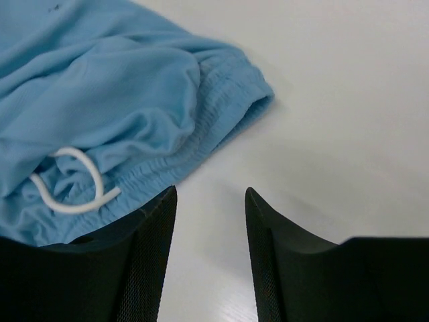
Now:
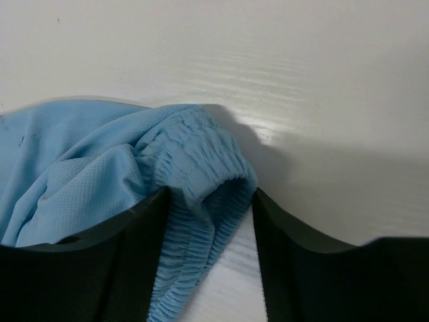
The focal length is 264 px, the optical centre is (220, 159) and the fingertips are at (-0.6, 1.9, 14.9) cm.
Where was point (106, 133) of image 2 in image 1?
[161, 36]
